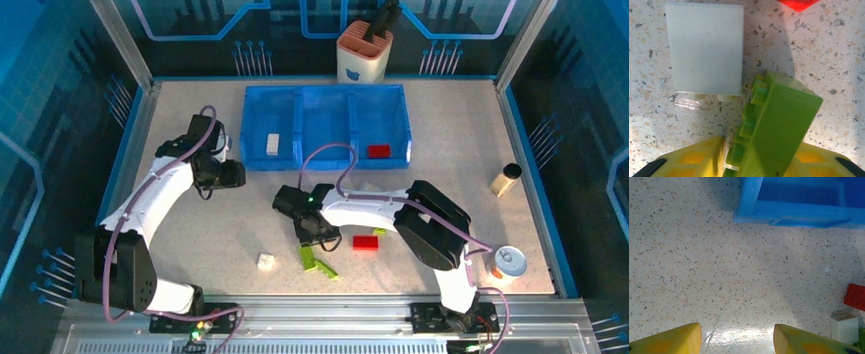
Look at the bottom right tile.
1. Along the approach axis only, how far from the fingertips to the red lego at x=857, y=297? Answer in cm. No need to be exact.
11 cm
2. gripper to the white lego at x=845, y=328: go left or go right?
right
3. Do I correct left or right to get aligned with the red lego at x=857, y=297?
right
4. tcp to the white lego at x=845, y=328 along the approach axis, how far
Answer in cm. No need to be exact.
10 cm
